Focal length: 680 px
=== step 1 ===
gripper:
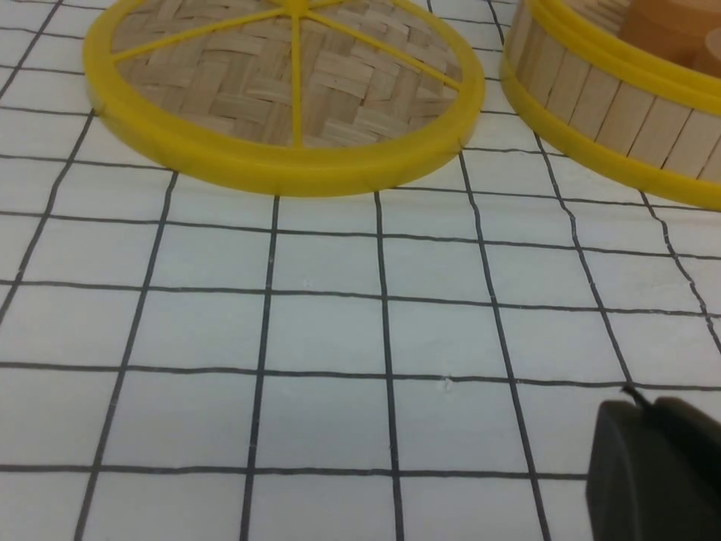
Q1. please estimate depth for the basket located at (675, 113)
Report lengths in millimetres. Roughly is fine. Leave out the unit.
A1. 332

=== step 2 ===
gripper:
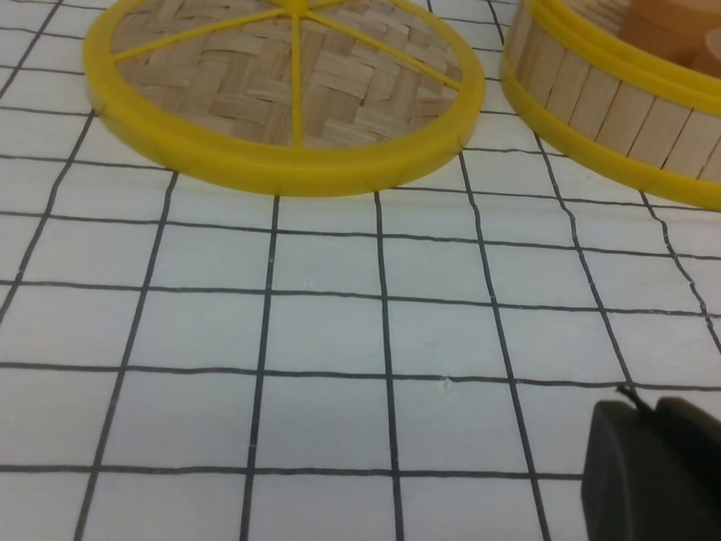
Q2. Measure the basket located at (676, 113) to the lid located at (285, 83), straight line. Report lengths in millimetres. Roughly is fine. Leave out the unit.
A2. 192

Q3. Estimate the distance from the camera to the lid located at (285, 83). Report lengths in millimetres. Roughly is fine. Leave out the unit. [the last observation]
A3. 337

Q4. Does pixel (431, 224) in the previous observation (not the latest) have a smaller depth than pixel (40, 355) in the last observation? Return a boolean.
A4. false

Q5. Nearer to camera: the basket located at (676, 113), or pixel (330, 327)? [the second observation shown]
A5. pixel (330, 327)

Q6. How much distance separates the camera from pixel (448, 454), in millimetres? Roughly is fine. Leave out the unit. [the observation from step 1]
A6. 237

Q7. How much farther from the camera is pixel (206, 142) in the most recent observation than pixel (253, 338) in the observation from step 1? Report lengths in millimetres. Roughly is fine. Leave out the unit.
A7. 51

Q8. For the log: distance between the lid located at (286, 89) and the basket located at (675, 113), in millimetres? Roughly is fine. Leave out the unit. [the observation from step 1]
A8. 191

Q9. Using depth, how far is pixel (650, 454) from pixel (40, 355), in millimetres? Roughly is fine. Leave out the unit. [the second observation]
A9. 218

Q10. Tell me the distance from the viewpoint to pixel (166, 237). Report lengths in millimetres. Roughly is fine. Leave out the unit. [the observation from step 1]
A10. 296

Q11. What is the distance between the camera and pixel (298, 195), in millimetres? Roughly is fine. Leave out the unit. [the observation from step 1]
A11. 324

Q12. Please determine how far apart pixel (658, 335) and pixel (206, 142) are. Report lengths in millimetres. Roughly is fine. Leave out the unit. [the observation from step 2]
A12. 218

